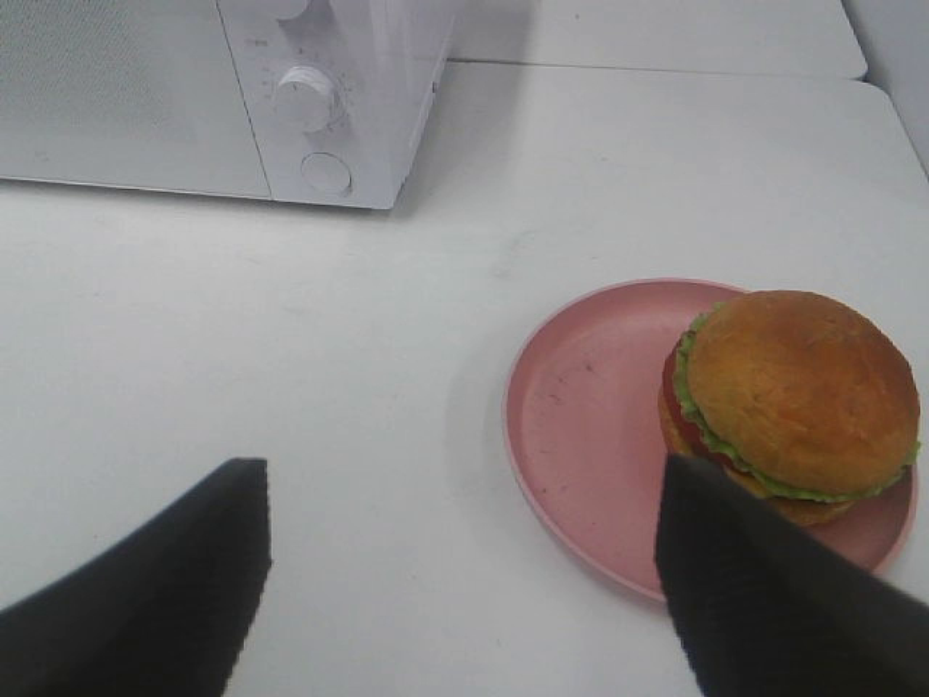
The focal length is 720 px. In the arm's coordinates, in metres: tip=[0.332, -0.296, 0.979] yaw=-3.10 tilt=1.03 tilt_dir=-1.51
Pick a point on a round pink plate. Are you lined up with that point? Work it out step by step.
Round pink plate: pixel (581, 437)
Going straight down, the gripper lands: below the picture
Gap right in the picture ≈ 0.066 m
Gap up in the picture ≈ 0.150 m
Picture right, in the arm's axes = (cos(yaw), sin(yaw)) = (cos(-3.10), sin(-3.10)) = (-0.999, -0.042)
Picture up, in the arm's axes = (-sin(yaw), cos(yaw)) = (0.042, -0.999)
Move = gap right × picture right + gap up × picture up = 0.066 × (-0.999, -0.042) + 0.150 × (0.042, -0.999) = (-0.060, -0.153) m
Target = tip + move = (0.332, -0.296) + (-0.060, -0.153) = (0.272, -0.449) m
Distance to move = √((-0.060)² + (-0.153)²) = 0.164 m
Lined up (within 0.02 m)? 0.164 ≥ 0.02, so no
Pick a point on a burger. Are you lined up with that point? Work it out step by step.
Burger: pixel (797, 400)
Going straight down, the gripper lands: below the picture
Gap right in the picture ≈ 0.146 m
Gap up in the picture ≈ 0.118 m
Picture right, in the arm's axes = (cos(yaw), sin(yaw)) = (cos(-3.10), sin(-3.10)) = (-0.999, -0.042)
Picture up, in the arm's axes = (-sin(yaw), cos(yaw)) = (0.042, -0.999)
Move = gap right × picture right + gap up × picture up = 0.146 × (-0.999, -0.042) + 0.118 × (0.042, -0.999) = (-0.141, -0.124) m
Target = tip + move = (0.332, -0.296) + (-0.141, -0.124) = (0.191, -0.420) m
Distance to move = √((-0.141)² + (-0.124)²) = 0.188 m
Lined up (within 0.02 m)? 0.188 ≥ 0.02, so no
